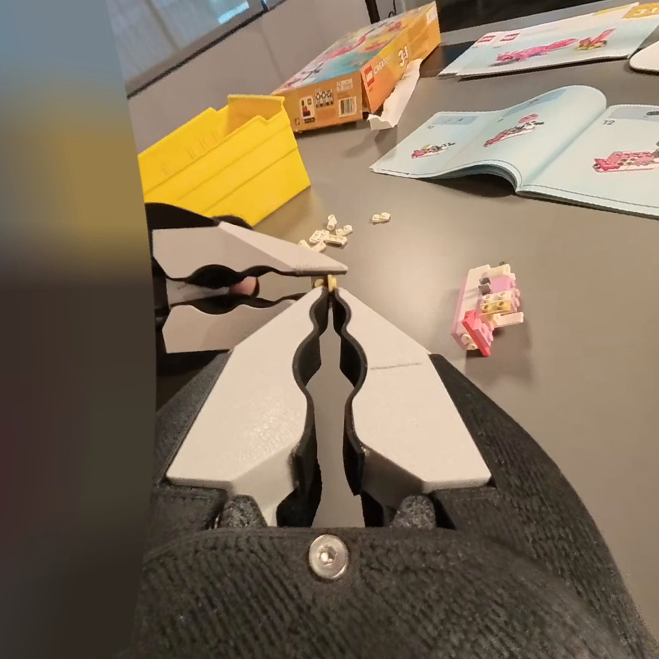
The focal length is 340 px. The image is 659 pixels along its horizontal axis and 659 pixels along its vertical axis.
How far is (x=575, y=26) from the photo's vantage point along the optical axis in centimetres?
41.8

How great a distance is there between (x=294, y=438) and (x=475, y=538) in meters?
0.037

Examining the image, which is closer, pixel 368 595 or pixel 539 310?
pixel 368 595

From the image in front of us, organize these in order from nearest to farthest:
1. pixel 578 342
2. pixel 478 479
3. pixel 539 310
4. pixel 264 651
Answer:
1. pixel 264 651
2. pixel 478 479
3. pixel 578 342
4. pixel 539 310

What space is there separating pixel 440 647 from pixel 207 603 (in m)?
0.030

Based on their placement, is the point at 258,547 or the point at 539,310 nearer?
the point at 258,547

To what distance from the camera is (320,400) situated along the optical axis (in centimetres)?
22.8

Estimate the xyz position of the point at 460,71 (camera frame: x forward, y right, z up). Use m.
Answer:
(0.461, 0.182, 0.358)

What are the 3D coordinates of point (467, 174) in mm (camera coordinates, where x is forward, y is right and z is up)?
(320, 132, 148)

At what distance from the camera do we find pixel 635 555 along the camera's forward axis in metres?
0.129

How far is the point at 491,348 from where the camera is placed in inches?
7.98

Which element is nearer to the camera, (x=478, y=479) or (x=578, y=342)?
(x=478, y=479)

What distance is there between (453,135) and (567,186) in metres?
0.167

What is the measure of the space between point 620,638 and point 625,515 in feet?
0.408

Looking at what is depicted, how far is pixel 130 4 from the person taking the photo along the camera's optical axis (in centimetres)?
220.6

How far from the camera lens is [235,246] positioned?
15.9 centimetres

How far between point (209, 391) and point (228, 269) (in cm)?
9.1

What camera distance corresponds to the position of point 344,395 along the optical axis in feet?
0.735

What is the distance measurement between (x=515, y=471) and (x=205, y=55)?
3.332m

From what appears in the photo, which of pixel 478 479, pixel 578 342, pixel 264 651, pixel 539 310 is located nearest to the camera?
pixel 264 651

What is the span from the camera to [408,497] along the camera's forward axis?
66 mm

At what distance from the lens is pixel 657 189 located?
22.2cm

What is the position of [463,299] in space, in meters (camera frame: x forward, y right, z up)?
(0.211, 0.084, 0.019)
